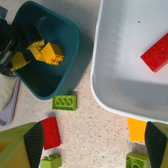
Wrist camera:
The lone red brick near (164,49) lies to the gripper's right.
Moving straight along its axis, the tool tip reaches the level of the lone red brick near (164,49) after 16.3 cm.
